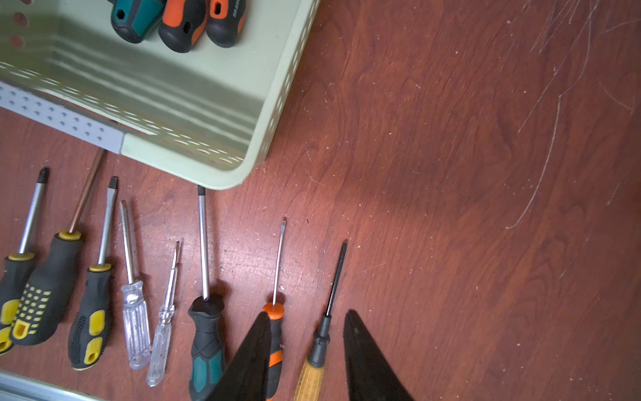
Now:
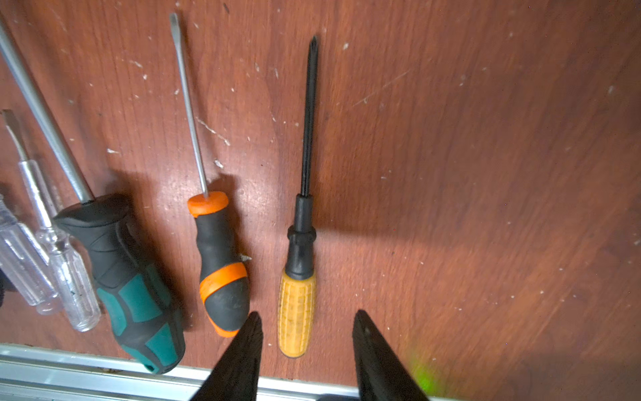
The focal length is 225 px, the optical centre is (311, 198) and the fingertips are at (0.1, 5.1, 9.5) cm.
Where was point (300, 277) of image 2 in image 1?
[316, 365]
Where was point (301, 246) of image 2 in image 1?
[322, 345]
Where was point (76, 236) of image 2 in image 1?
[197, 321]
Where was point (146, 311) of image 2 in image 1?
[216, 376]
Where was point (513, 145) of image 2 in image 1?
[435, 305]
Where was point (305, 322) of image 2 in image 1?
[315, 398]
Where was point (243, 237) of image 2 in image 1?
[283, 332]
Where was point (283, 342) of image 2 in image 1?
out of view
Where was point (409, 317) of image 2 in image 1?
out of view
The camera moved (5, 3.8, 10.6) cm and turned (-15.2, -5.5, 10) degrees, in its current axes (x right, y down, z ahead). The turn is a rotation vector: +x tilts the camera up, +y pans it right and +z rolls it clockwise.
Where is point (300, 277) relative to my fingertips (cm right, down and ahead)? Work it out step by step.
Match in image 1: (316, 365)
Lens distortion: small
With the camera's turn undone = (316, 365) rotated by (15.2, 5.5, -10) degrees = (356, 283)
Disparity in x = 356 − 300 = 56 px
Pixels from centre = 356 − 311 = 45 px
Depth = (focal length × move right − pixels from centre × move ahead) / disparity = (225 × 5 − 45 × 10.6) / 56 = (1125 − 477) / 56 = 648 / 56 = 11.6 cm
Right of the camera ≈ -0.6 cm
Down from the camera ≈ 3.8 cm
From the fingertips = (right, down, depth) − fingertips = (-0.6, 3.8, 11.6) − (0.1, 5.1, 9.5) = (-0.7, -1.3, 2.1) cm
If I closed now, would that point be between the fingertips? no
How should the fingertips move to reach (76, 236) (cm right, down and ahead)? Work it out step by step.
Match in image 1: (197, 321)
Lens distortion: small
With the camera's turn undone = (197, 321) rotated by (15.2, 5.5, -10) degrees = (248, 262)
Disparity in x = 248 − 76 = 172 px
Pixels from centre = 248 − 311 = -63 px
Depth = (focal length × move right − pixels from centre × move ahead) / disparity = (225 × 5 − (-63) × 10.6) / 172 = (1125 − (-667.8)) / 172 = 1792.8 / 172 = 10.4 cm
Right of the camera ≈ -10.9 cm
Down from the camera ≈ 1.6 cm
From the fingertips = (right, down, depth) − fingertips = (-10.9, 1.6, 10.4) − (0.1, 5.1, 9.5) = (-11.0, -3.5, 0.9) cm
If I closed now, would that point be between the fingertips? no
